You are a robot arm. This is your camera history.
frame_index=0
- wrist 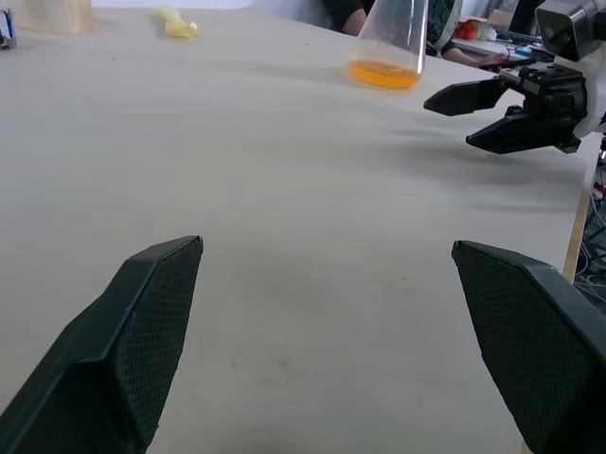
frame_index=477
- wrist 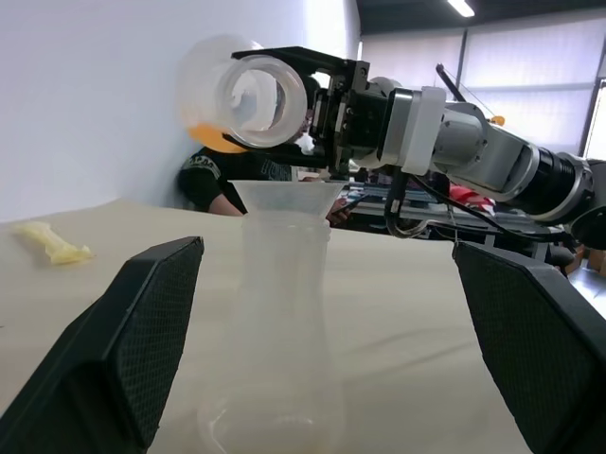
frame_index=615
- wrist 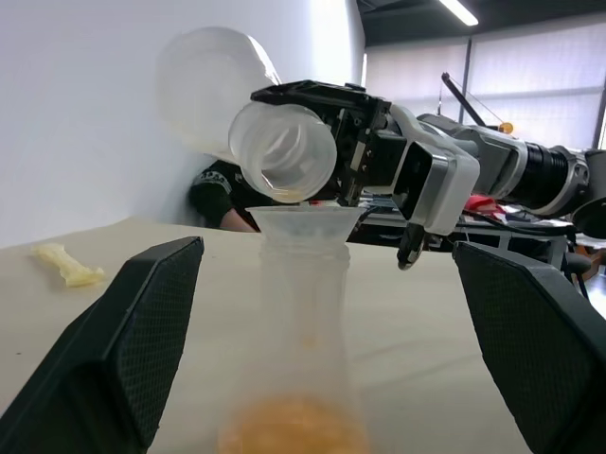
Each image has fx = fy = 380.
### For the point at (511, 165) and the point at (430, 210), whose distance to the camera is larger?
The point at (511, 165).

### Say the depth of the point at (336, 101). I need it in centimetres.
23.1 cm.

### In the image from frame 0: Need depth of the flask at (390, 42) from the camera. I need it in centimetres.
Depth: 44.0 cm.

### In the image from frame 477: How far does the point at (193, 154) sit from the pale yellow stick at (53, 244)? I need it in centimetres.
About 74.7 cm.

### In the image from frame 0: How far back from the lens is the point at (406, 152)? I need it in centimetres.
That's 29.5 cm.

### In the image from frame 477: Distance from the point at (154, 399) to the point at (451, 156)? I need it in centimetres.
Roughly 27.9 cm.

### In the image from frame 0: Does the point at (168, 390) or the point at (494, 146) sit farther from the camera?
I think the point at (494, 146).

